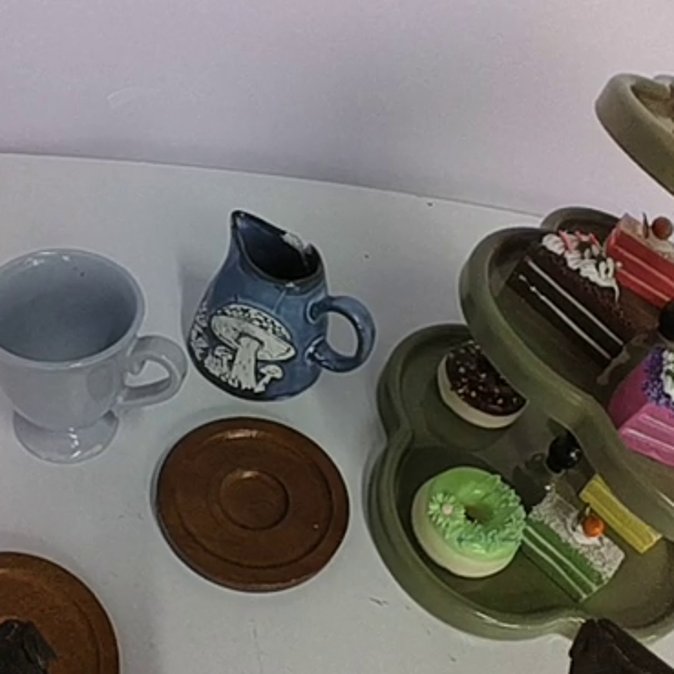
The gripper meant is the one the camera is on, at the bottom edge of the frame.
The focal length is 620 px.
### The mug @ (59, 313) is on the left or the right of the end effector?
Confirmed: left.

### if the hand moves 6.5 in straight ahead, does it still fall short of the mug @ (59, 313)
yes

### State the distance between the gripper fingertips and the pink cake @ (667, 417).
approx 8.8 in

